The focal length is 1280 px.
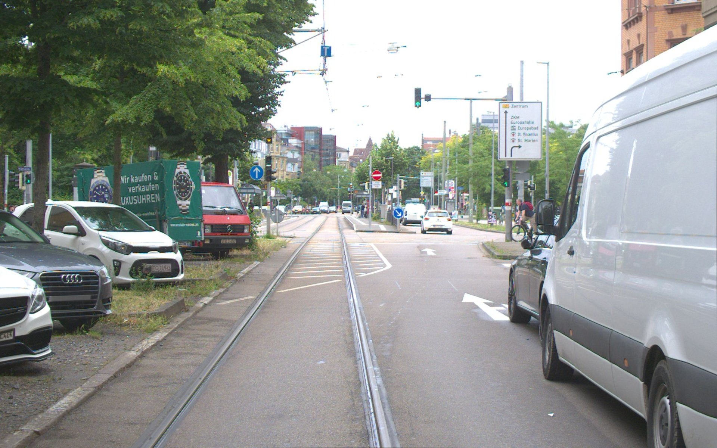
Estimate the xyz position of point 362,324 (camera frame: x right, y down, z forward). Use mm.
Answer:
(77, 1326, 16286)

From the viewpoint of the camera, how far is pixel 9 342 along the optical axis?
34.0 feet

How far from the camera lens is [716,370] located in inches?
237

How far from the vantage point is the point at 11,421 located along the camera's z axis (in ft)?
28.3

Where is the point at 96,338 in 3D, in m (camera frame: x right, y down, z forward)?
(-2.75, 1.25, 13.52)

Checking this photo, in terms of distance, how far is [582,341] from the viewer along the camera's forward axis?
9.75m

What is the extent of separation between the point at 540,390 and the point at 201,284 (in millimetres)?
12030

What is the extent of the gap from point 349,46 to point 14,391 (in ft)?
88.5

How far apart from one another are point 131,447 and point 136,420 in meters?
0.86

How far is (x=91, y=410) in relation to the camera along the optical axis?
9.37 m

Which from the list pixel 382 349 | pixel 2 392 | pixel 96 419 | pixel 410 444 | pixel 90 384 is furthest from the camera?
pixel 382 349

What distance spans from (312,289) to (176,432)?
14185 millimetres

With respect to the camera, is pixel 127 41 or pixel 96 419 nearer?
pixel 96 419

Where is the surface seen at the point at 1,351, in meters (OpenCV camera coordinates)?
(-2.92, 1.08, 10.55)

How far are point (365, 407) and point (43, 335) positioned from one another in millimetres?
2948

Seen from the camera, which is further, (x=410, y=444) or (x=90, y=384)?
(x=90, y=384)

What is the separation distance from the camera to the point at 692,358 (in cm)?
647

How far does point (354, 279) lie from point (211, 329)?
10.6 meters

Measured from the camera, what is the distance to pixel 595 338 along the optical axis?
9229 millimetres

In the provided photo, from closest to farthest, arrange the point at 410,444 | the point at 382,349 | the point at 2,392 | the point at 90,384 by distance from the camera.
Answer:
the point at 410,444 → the point at 2,392 → the point at 90,384 → the point at 382,349

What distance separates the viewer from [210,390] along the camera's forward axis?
408 inches

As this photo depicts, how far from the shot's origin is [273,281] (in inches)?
982

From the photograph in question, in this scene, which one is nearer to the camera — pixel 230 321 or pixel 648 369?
pixel 648 369
